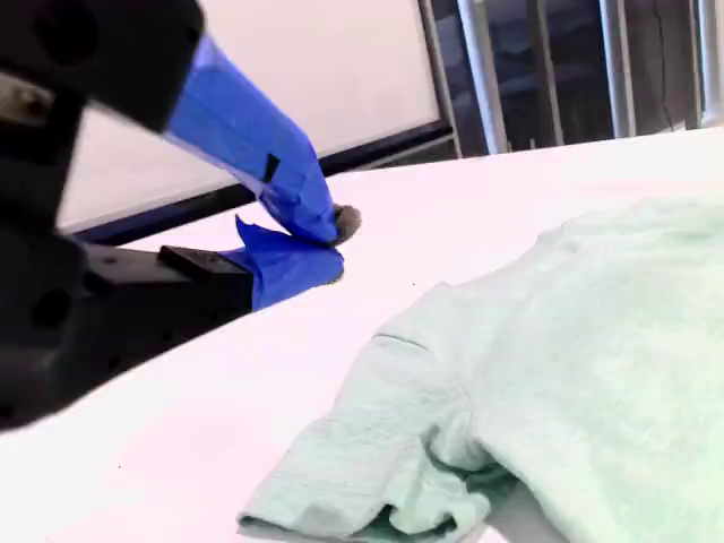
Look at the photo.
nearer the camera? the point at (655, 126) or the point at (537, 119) the point at (537, 119)
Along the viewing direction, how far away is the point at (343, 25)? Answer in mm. 1142 millimetres
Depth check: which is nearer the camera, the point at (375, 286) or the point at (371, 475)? the point at (371, 475)
